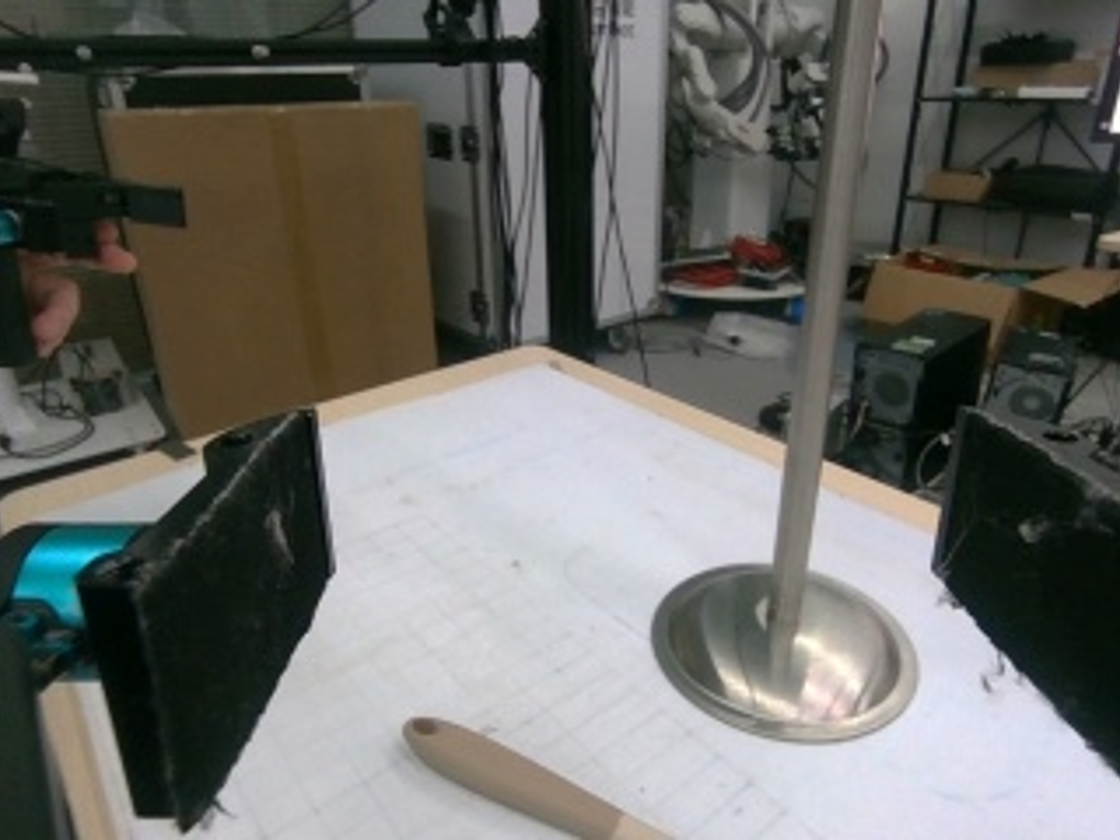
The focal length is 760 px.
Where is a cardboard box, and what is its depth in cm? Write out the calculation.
Position in the image: (288, 306)
Edges: (141, 275), (424, 254)
Size in the image = √((424 − 141)² + (275 − 254)²) = 284 px
Physical size ≈ 70.9 cm
Distance = focal length × physical size / size in the image = 760 × 70.9 / 284 = 189.7 cm
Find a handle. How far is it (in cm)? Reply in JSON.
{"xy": [463, 754], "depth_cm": 35.9}
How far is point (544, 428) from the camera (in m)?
0.719
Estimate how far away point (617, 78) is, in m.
2.470
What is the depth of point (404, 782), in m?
0.362
